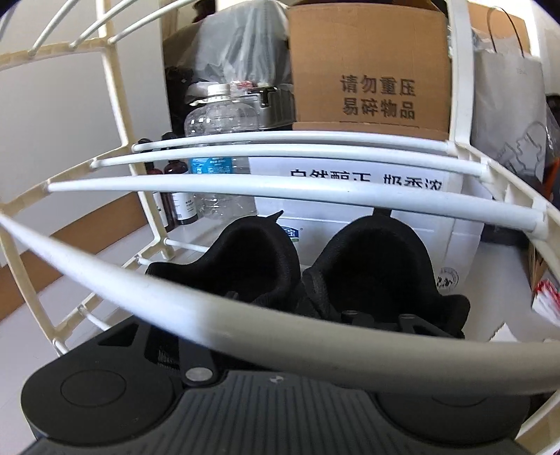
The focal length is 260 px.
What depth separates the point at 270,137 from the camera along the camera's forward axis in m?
0.243

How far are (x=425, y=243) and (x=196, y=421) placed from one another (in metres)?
0.285

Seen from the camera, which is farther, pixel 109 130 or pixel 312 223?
pixel 109 130

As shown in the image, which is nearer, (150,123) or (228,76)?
(150,123)

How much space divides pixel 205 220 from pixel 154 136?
0.230 metres

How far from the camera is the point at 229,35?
0.493 meters

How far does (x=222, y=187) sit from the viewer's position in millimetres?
109

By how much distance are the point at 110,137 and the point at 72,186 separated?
0.344 m

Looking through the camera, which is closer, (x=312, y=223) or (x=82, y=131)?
(x=312, y=223)

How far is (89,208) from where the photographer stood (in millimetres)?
426

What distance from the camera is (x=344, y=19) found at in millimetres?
298

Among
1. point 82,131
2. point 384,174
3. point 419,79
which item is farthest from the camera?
point 82,131

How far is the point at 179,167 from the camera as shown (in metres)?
0.507

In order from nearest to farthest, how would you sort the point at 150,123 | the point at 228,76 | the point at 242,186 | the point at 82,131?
the point at 242,186 < the point at 82,131 < the point at 150,123 < the point at 228,76

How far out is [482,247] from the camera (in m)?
0.384

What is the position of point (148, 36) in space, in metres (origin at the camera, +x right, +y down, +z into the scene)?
(-0.291, -0.452, 0.399)

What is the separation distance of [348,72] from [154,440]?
46.6cm

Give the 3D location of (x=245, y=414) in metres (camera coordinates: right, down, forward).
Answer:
(-0.007, 0.038, 0.046)

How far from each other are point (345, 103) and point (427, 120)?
0.146 m

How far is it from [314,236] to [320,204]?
0.041 meters

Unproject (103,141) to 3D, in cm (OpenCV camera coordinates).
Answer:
(-34.9, -19.2, 41.2)

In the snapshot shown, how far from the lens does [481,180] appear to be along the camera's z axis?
12.9cm

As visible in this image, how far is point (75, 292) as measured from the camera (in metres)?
0.359
